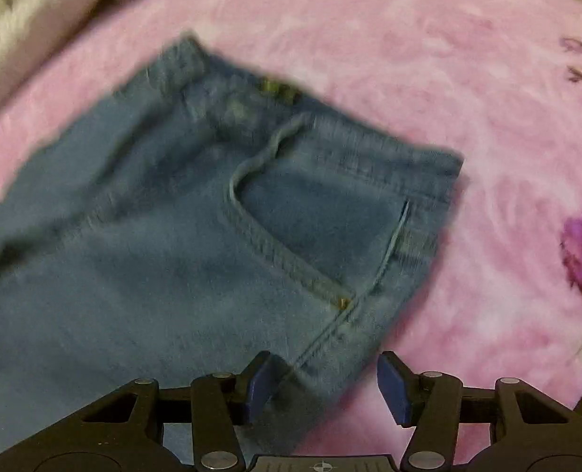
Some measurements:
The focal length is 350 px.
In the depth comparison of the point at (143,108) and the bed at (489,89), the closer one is the bed at (489,89).
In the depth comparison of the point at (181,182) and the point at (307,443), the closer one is the point at (307,443).
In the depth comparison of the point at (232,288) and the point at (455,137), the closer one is the point at (232,288).
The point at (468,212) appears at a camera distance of 0.192 m.
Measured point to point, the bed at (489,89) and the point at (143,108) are 0.297 m apart.
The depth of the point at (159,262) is 0.182 m.
